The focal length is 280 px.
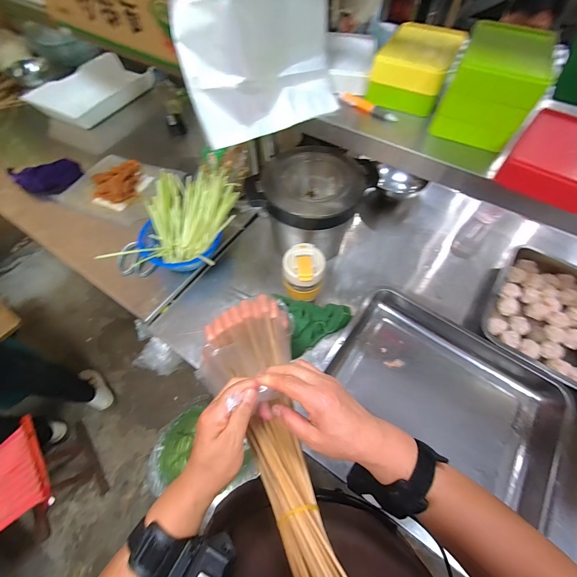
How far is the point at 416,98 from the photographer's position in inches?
18.38

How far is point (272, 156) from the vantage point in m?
0.612

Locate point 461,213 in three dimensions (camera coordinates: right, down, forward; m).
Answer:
(0.460, -0.200, 0.734)

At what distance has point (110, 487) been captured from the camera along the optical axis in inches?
42.59

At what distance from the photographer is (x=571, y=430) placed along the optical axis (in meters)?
0.487

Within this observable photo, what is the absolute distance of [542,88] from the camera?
1.171ft

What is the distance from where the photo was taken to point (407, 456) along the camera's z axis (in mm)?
283

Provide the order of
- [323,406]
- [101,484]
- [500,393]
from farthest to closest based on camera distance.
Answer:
1. [101,484]
2. [500,393]
3. [323,406]

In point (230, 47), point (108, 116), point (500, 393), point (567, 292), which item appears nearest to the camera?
point (230, 47)

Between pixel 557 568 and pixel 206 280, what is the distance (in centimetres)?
64.0

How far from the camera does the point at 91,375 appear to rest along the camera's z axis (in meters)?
1.224

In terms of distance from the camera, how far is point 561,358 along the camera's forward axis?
20.86 inches

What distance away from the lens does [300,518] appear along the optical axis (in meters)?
0.266

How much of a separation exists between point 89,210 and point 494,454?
1074 mm

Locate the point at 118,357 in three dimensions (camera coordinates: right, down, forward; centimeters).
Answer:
(-83.5, 34.2, 135.7)

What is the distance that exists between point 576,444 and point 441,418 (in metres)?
0.223

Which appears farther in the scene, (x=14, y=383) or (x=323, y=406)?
(x=14, y=383)

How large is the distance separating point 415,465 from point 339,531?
0.173 m

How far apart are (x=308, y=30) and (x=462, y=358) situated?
64.9 cm

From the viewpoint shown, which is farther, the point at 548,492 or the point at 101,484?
the point at 101,484

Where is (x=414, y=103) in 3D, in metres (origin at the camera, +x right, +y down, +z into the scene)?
(0.216, -0.317, 0.472)

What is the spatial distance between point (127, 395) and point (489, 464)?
1.324 m

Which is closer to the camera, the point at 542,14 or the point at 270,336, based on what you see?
the point at 270,336
